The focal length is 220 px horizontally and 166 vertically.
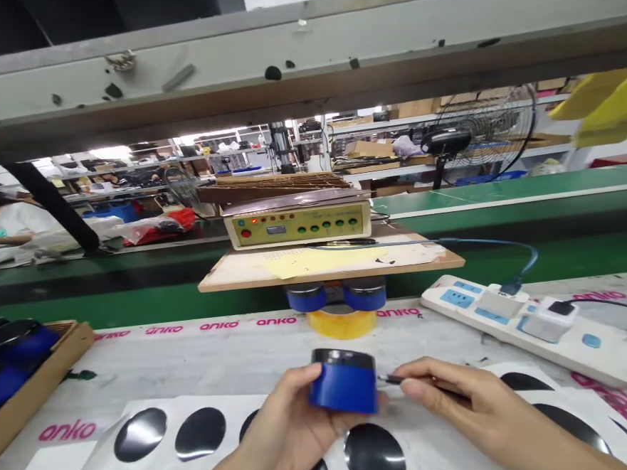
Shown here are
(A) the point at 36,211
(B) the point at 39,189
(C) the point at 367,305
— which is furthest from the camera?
(A) the point at 36,211

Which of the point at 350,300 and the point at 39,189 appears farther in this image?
the point at 39,189

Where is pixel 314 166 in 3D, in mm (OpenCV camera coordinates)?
(0, -791, 1971)

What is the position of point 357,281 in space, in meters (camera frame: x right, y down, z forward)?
(0.060, 0.086, 0.313)

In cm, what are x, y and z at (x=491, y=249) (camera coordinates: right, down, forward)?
(42.1, 4.8, 57.0)

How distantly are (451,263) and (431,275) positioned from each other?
20.9cm

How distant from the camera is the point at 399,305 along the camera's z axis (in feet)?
1.223

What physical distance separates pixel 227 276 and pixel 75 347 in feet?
0.914

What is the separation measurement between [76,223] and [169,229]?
278 millimetres

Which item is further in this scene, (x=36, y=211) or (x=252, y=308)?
(x=36, y=211)

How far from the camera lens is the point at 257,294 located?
15.59 inches

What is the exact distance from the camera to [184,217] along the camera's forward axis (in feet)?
2.994

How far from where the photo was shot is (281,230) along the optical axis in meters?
0.403

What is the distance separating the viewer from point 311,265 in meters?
0.338

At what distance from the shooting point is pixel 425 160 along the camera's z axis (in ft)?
6.988

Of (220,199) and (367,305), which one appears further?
(220,199)

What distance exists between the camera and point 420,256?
13.10 inches

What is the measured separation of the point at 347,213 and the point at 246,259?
21.1 centimetres

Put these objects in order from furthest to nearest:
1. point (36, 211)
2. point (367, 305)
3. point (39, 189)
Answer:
point (36, 211), point (39, 189), point (367, 305)

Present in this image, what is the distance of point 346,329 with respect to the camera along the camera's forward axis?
1.022 feet

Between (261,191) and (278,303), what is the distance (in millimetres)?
411

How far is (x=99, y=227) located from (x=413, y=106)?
89.43 inches

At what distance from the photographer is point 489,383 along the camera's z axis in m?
0.170
